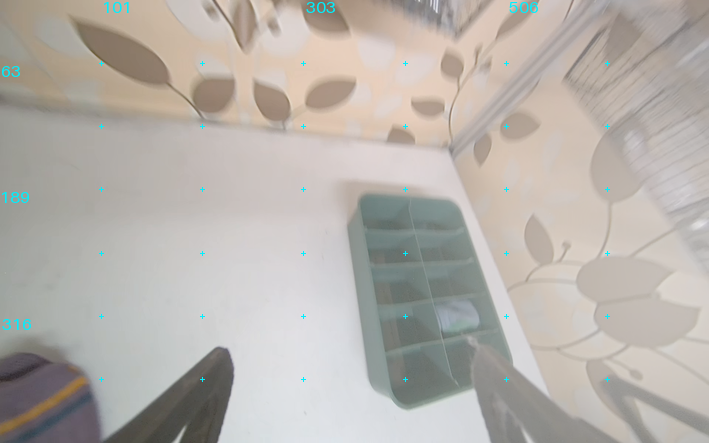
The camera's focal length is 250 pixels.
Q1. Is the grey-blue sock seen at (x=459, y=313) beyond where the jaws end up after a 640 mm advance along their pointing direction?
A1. no

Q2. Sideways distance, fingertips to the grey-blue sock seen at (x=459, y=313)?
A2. right by 189 mm

